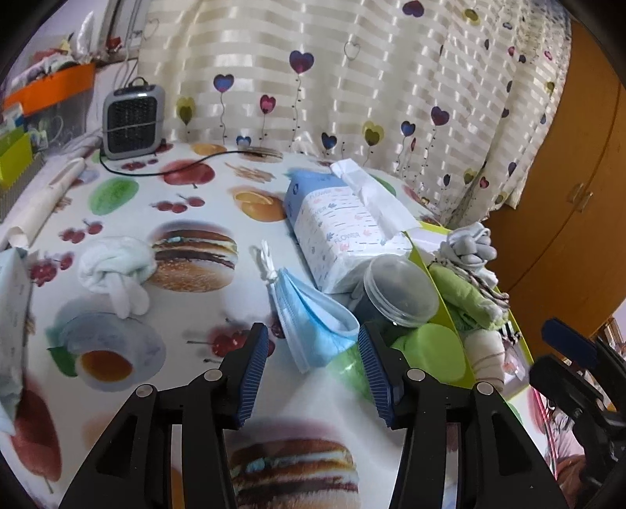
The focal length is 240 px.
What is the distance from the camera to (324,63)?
0.432 m

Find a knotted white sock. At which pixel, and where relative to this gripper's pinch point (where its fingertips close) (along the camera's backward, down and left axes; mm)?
[113,270], offset (-12, -31, 156)

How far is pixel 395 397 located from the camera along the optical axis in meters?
0.070

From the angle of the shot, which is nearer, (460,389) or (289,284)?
(460,389)

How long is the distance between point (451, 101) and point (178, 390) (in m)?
0.881

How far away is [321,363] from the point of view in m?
0.167

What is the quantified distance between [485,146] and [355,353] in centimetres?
94.1

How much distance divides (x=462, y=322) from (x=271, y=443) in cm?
23.4

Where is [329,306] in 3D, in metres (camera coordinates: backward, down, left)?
(-0.187, 0.031, -0.013)

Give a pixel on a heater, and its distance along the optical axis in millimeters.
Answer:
[133,121], 267 millimeters

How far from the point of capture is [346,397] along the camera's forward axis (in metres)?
0.167

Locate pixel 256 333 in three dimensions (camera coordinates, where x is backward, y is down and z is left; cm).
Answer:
(-10.7, 3.1, 2.6)

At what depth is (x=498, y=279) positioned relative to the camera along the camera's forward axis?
2.690 ft

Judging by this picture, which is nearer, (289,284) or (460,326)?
(289,284)

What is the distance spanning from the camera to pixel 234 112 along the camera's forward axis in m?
0.455

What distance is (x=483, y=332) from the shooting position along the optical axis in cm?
19.9

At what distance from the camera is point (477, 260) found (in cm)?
21.4

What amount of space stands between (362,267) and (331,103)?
51.1 centimetres

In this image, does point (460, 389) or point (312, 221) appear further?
point (312, 221)
